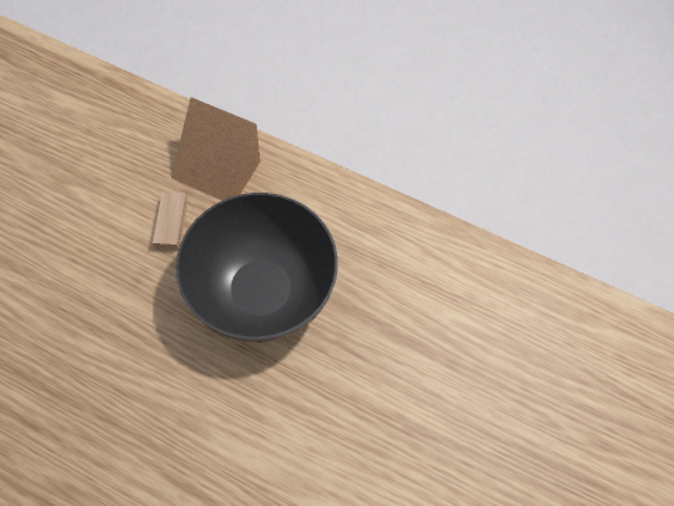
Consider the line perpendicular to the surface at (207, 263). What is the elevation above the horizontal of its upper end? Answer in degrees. about 39°
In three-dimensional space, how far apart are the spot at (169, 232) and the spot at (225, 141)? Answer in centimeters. about 12.9 cm
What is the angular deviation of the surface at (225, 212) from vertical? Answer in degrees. about 14°
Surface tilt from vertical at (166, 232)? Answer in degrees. about 90°
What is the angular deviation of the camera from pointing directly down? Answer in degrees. about 26°
